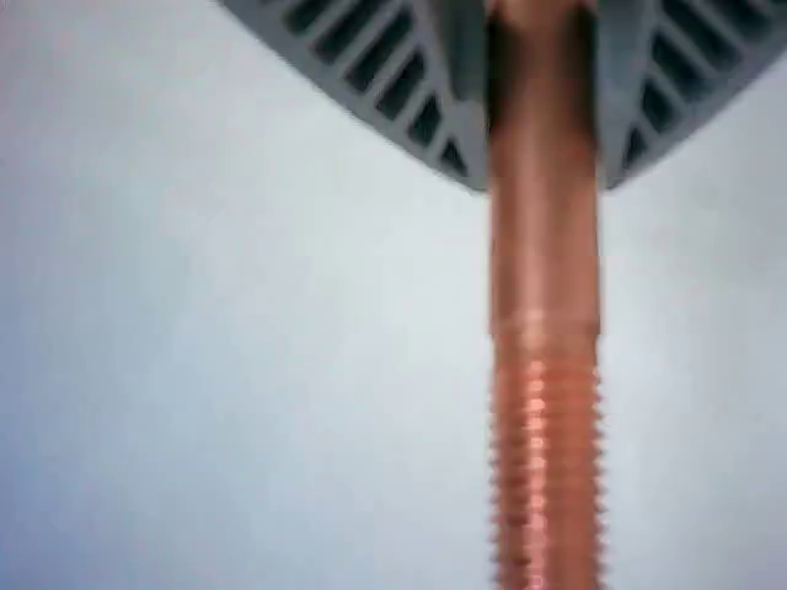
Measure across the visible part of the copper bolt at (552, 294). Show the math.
Physical size ≈ 1.5 cm
Edge pixels: (492, 295), (597, 294)
Size in the image = √((597 - 492)² + (295 - 294)²) = 105 px
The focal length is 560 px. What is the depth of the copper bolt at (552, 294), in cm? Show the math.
Depth = focal length × physical size / size in the image = 560 × 1.5 / 105 = 8.0 cm
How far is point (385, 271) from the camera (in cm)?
16.4
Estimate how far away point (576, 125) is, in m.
0.085
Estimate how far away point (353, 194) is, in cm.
15.2
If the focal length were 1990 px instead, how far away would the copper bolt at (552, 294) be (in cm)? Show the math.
Depth = focal length × physical size / size in the image = 1990 × 1.5 / 105 = 28.4 cm
